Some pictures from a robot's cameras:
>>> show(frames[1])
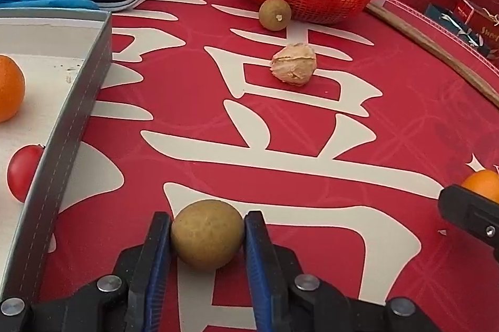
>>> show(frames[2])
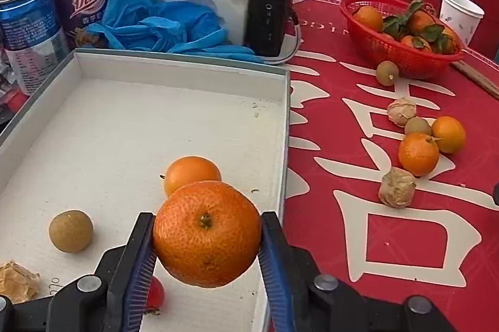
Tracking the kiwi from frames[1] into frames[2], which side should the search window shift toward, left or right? Left
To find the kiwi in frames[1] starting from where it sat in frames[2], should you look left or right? Right
